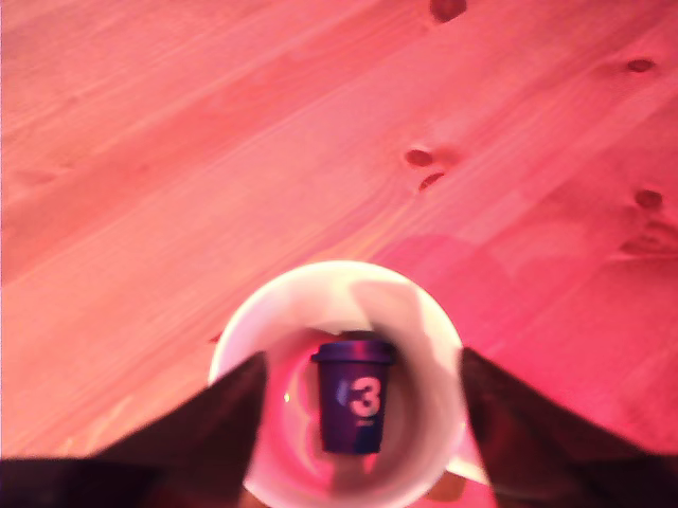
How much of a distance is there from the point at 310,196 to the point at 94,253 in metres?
0.12

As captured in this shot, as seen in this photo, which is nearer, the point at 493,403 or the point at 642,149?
the point at 493,403

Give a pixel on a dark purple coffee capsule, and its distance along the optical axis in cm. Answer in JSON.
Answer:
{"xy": [356, 395], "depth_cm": 17.9}

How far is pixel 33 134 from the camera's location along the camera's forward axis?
0.29 m

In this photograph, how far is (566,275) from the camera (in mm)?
248

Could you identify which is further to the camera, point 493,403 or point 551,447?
point 493,403

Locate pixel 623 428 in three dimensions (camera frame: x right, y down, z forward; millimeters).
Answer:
(127, 78, 215)

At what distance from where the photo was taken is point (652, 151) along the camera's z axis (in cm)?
28.1

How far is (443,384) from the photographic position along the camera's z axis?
0.515ft

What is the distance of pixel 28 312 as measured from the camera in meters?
0.24

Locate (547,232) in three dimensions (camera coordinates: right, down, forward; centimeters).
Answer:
(11.2, -1.2, 25.9)

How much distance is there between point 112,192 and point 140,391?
0.378 ft

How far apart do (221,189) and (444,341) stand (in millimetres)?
168

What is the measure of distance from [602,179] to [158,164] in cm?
25.3

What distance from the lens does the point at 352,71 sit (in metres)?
0.31

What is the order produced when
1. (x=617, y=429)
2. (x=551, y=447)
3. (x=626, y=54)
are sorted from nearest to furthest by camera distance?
(x=551, y=447) < (x=617, y=429) < (x=626, y=54)

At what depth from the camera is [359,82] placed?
1.007 ft

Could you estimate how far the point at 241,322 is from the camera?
16.0 cm
